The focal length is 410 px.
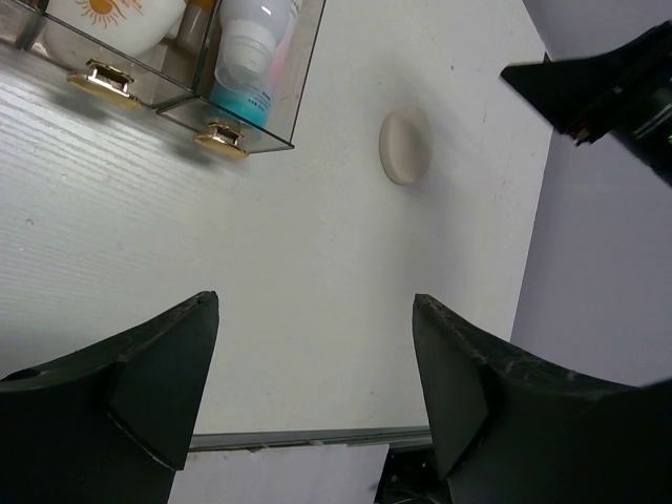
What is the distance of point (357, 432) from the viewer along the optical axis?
0.486 metres

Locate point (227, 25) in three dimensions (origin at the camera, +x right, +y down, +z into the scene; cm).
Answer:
(-6.2, -14.2, 25.1)

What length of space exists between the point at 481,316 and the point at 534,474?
656 millimetres

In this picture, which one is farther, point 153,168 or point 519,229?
point 519,229

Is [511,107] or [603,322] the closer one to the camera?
[511,107]

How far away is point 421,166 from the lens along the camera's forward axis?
499 mm

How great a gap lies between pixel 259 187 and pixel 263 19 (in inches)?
5.46

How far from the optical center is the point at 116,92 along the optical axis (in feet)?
0.769

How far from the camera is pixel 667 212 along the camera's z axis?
27.94 inches

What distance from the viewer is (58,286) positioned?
0.262 metres

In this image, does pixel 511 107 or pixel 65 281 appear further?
pixel 511 107

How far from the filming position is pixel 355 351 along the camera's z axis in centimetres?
46.9

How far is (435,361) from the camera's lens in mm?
116

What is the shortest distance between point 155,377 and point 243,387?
0.287 metres

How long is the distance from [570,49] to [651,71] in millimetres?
589

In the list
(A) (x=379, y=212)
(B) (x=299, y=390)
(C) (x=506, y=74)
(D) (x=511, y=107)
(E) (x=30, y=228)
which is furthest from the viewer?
(D) (x=511, y=107)

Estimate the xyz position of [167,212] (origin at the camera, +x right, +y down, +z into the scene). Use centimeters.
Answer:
(-11.9, -3.2, 30.5)

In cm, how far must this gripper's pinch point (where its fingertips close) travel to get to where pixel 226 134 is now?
18.5

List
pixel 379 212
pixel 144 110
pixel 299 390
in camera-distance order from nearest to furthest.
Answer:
pixel 144 110 < pixel 299 390 < pixel 379 212

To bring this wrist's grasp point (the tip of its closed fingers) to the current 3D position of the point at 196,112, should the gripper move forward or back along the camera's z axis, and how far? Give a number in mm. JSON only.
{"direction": "forward", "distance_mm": 122}

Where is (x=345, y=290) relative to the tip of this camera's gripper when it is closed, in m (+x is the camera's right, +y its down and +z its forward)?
(0.025, 0.020, 0.298)

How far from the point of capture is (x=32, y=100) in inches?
9.55

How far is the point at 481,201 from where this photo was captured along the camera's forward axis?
0.638 meters

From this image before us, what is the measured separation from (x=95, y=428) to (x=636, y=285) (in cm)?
86.7

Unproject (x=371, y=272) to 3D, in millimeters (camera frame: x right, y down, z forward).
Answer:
(49, 19, 473)

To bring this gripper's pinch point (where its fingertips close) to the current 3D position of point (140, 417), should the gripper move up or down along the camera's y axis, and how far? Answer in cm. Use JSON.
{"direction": "down", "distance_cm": 1.9}

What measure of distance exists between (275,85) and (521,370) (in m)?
0.283
